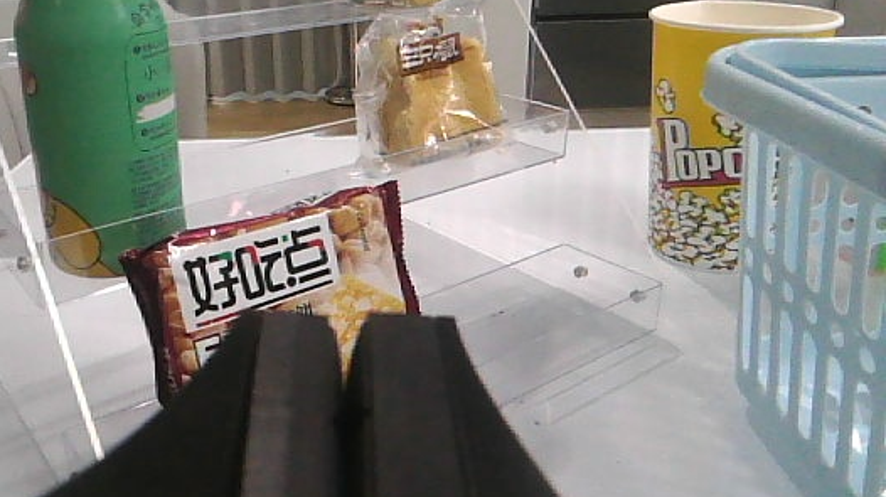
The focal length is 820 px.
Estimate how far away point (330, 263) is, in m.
0.386
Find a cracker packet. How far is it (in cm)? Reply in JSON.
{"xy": [282, 292], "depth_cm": 37.1}
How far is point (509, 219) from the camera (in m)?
0.694
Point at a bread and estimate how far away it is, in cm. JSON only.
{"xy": [432, 78], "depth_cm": 49.8}
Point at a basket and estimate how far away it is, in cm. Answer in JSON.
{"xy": [819, 241], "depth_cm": 34.2}
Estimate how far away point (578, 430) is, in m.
0.429
